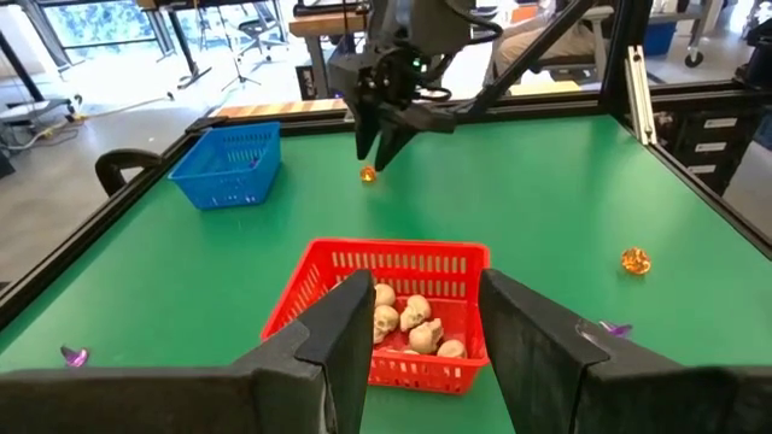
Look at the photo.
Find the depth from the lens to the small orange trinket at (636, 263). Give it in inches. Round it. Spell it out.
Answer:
Fourteen inches
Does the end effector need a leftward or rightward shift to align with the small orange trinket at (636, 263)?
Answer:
Right
